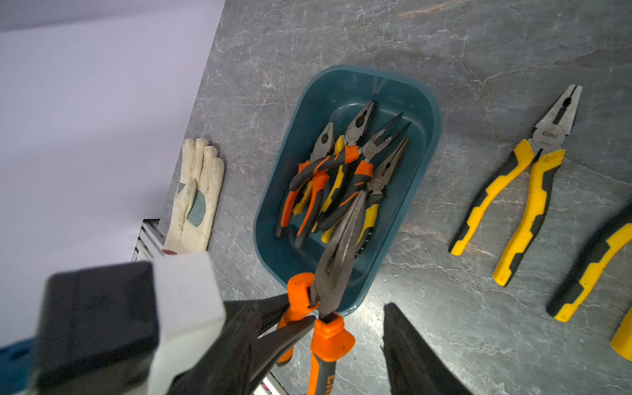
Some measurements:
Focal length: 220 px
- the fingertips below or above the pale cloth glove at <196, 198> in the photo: below
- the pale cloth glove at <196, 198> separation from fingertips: 45 centimetres
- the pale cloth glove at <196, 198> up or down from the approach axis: down
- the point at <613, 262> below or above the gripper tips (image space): above
